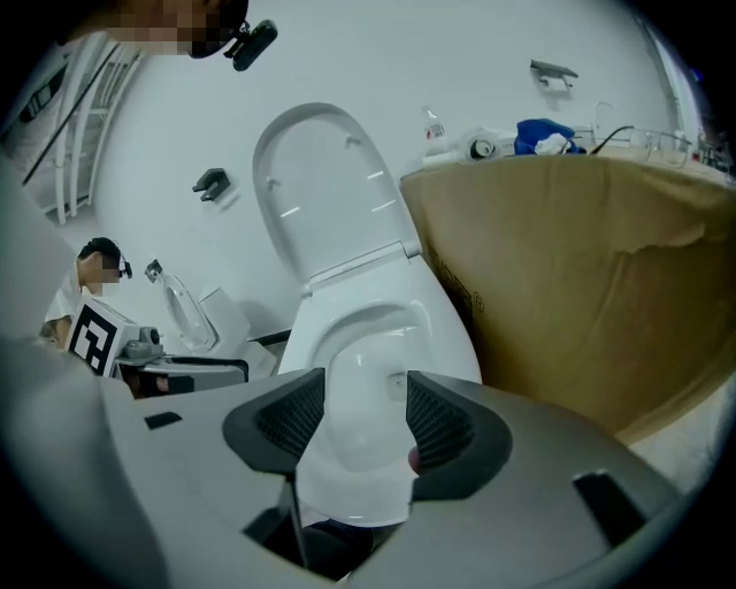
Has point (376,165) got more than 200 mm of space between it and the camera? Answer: yes
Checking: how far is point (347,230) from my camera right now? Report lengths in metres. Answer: 0.481 m
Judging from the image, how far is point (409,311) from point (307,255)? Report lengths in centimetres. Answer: 35.2 cm
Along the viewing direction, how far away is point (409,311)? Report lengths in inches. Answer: 12.9 in
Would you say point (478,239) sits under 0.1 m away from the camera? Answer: no
